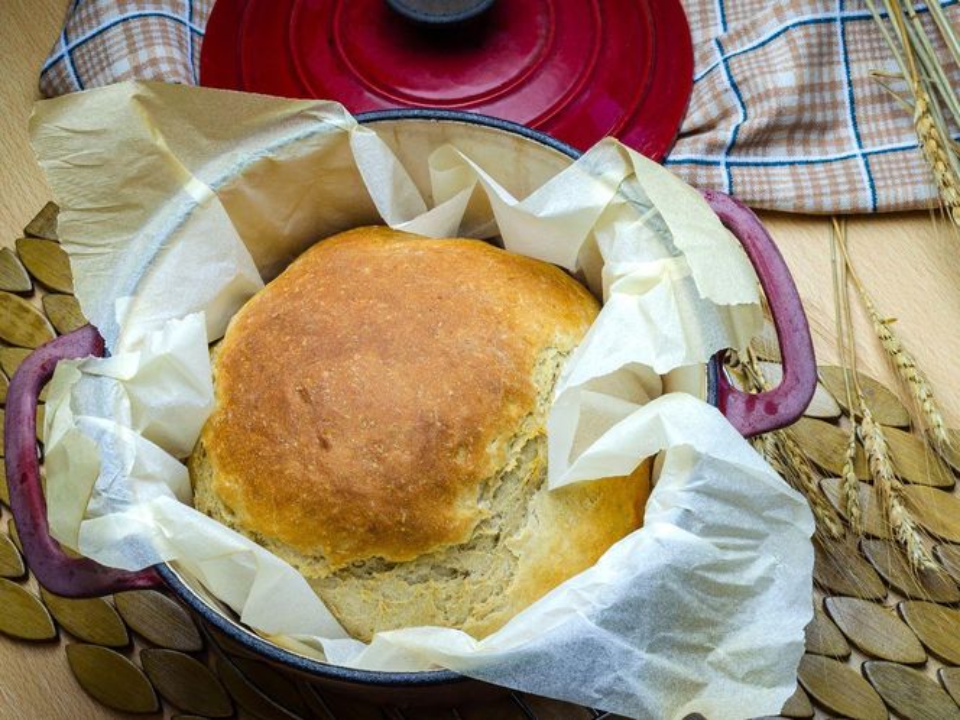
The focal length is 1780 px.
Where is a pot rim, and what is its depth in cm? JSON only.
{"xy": [333, 668], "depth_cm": 67.3}
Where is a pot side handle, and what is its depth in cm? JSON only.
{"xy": [784, 323], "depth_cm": 70.7}
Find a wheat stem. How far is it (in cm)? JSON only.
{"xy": [850, 451], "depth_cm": 82.7}
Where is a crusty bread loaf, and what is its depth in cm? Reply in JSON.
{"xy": [406, 431], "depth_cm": 70.3}
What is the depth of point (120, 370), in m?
0.72
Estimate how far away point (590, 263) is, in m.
0.78
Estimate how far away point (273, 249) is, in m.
0.81
